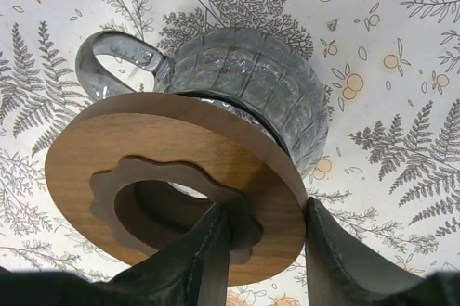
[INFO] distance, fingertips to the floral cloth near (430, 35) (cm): 14.6
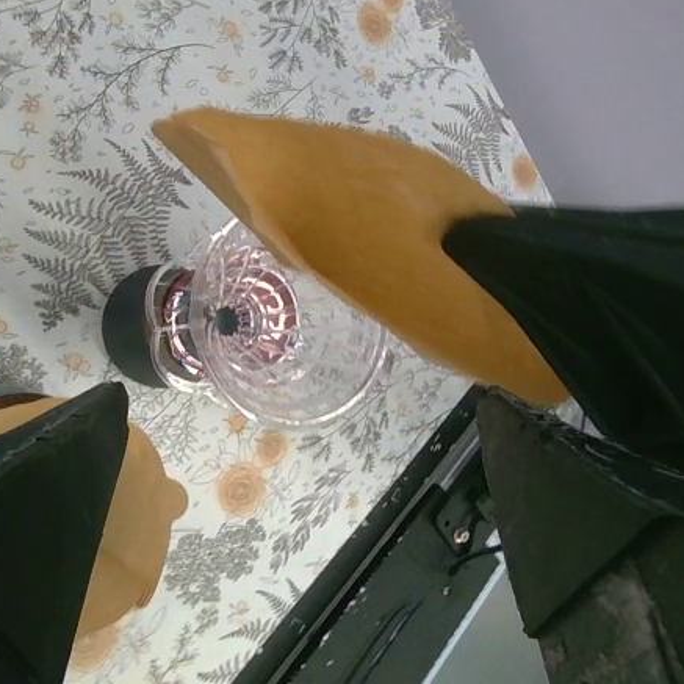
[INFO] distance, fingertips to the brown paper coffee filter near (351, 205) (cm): 5.1
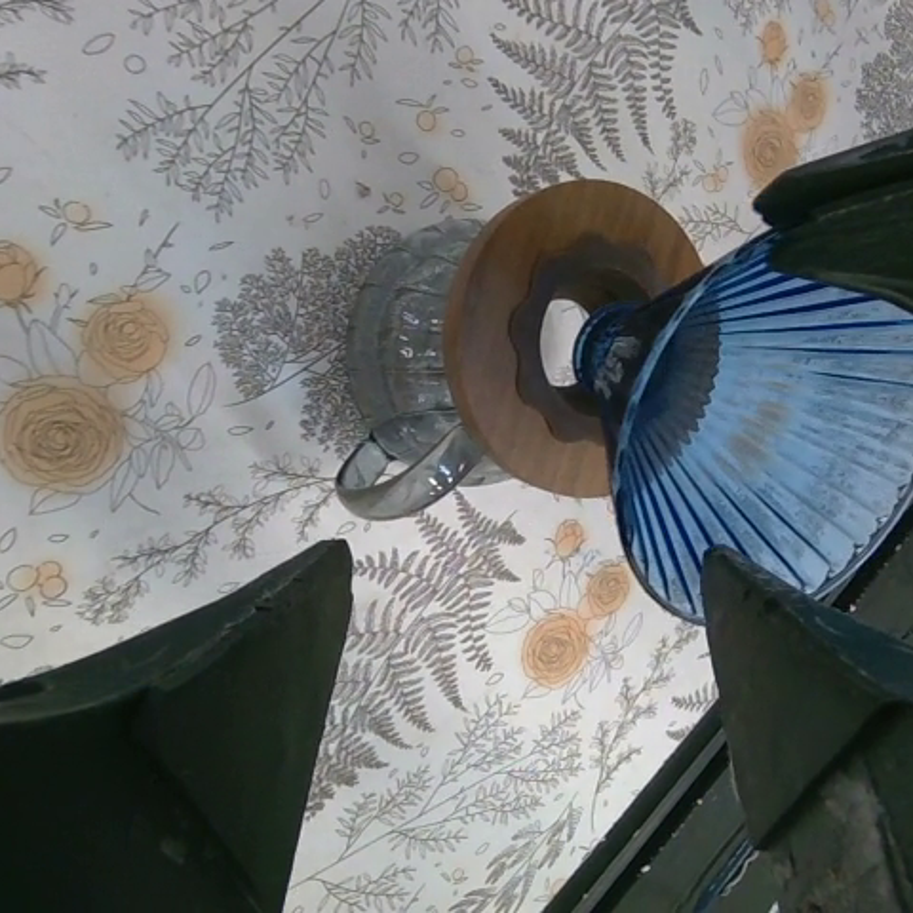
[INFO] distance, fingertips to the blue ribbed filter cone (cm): 8.6
